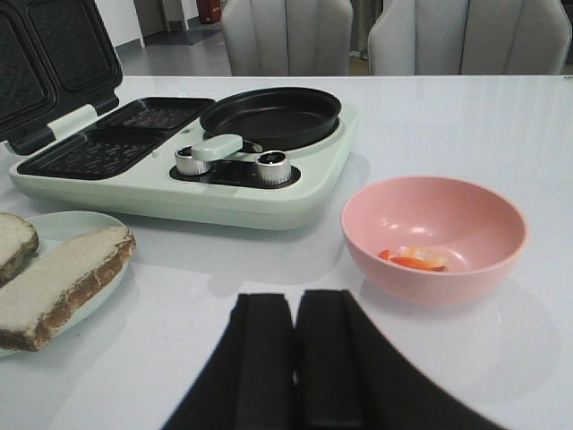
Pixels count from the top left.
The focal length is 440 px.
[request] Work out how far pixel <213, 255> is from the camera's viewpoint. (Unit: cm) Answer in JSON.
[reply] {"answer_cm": 42}
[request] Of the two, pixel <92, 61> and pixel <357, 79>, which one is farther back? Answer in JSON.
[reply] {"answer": "pixel <357, 79>"}
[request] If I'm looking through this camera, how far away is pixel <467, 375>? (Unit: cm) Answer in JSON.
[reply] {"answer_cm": 28}
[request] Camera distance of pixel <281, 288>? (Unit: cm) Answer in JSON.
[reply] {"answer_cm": 37}
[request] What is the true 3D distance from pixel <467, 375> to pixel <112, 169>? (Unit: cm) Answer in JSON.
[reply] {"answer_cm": 37}
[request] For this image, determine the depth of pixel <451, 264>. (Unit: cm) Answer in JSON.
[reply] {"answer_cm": 36}
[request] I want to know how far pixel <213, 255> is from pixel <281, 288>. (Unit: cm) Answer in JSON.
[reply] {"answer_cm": 8}
